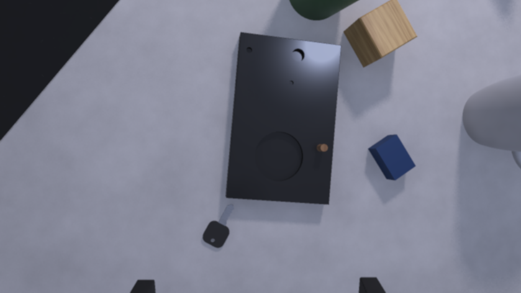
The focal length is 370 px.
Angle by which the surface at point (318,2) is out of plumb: 8 deg
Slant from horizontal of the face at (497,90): 87 deg
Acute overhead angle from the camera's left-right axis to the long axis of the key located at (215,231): 61 deg
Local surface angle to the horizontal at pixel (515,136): 89 deg
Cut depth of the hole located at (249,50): 0.5 cm
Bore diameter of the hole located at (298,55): 1.3 cm
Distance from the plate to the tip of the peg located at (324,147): 1.3 cm
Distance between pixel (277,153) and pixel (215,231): 9.7 cm
